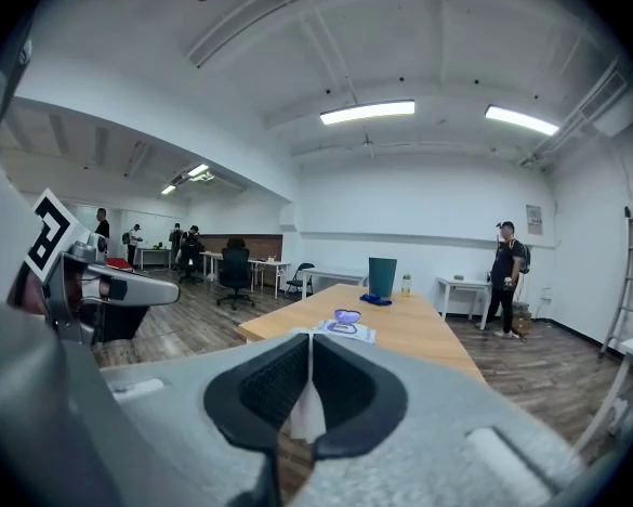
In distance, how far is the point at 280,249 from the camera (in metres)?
3.825

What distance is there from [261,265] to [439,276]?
3906 millimetres

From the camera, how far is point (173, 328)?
1.451 meters

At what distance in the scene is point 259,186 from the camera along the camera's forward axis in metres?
2.590

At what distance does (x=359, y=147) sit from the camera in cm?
266.7

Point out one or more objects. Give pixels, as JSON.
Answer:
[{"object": "wipe", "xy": [308, 407]}]

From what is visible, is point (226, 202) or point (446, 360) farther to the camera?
point (226, 202)

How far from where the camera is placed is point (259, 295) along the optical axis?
3295mm

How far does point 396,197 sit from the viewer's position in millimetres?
2802

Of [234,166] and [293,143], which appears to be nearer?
[234,166]

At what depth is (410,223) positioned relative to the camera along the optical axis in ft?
8.883

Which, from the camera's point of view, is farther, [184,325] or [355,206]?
[355,206]

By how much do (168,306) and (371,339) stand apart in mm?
2987

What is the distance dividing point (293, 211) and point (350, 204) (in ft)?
3.936

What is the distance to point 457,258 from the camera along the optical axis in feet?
7.892

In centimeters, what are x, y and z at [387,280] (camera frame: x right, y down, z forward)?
(50.6, 18.9, 109.4)

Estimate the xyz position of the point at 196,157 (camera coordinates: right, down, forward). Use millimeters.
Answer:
(-1477, -1182, 1552)

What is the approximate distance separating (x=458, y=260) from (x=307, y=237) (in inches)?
120.82
